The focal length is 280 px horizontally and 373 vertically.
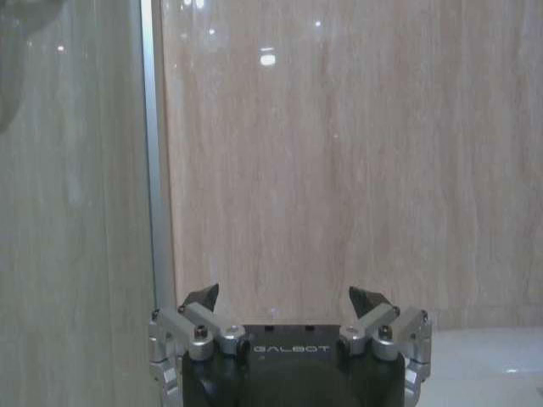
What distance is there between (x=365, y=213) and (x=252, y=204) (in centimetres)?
17.9

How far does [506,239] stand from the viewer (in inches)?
16.59

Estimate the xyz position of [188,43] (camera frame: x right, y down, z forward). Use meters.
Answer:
(-0.137, -0.195, 0.427)

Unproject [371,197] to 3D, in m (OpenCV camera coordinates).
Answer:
(0.151, -0.013, 0.429)

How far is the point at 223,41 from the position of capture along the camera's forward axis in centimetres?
42.7

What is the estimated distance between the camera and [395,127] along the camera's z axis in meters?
0.423

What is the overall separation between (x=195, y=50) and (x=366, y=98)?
27.5 centimetres

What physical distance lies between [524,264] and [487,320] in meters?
0.088

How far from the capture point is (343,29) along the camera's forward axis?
421 millimetres

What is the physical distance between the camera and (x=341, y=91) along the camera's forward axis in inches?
16.72

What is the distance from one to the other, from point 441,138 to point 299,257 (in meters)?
0.263

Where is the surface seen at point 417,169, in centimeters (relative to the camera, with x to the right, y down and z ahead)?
(22.2, -4.6, 42.4)

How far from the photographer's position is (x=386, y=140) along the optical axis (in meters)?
0.424

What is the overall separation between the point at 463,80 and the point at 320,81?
221 mm

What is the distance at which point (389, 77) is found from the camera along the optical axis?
42.1 cm

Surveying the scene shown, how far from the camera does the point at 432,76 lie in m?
0.417

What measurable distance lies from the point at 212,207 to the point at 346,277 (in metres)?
0.230

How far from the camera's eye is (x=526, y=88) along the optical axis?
16.11 inches
